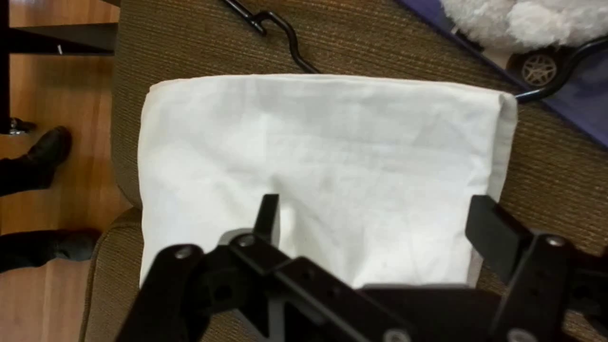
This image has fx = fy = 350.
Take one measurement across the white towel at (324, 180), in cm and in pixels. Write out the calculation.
True size ≈ 28.2 cm
Edge pixels: (139, 175), (502, 185)
Apparent size = √((502 - 139)² + (185 - 175)²) = 363 px
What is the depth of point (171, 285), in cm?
9.3
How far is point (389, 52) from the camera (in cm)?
25.5
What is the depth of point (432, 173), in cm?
22.6
